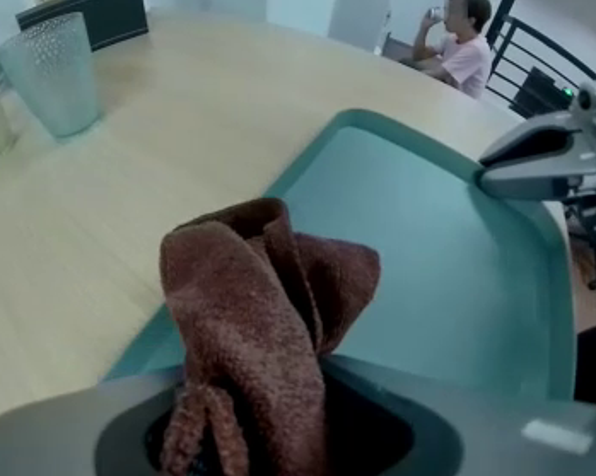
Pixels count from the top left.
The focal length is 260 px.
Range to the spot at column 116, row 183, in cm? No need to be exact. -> Around 16 cm
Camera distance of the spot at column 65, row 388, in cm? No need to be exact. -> Around 9 cm
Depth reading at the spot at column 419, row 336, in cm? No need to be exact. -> Around 13 cm
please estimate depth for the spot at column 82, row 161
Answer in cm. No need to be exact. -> Around 16 cm
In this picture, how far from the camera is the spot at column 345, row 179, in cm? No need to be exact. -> Around 19 cm
